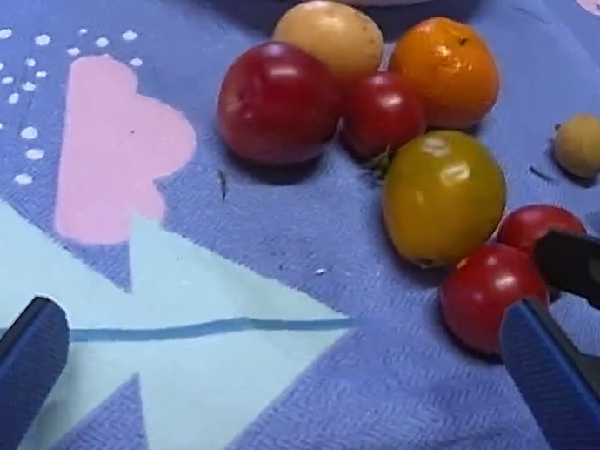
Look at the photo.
- Set the gripper width for the dark maroon tomato at <280, 103>: how wide is it (mm)? Tell me briefly.
- About 39 millimeters across.
- Which is at a greater distance from the camera, the small glossy red tomato at <497, 276> or the dark maroon tomato at <280, 103>? Tell me briefly.
- I'd go with the dark maroon tomato.
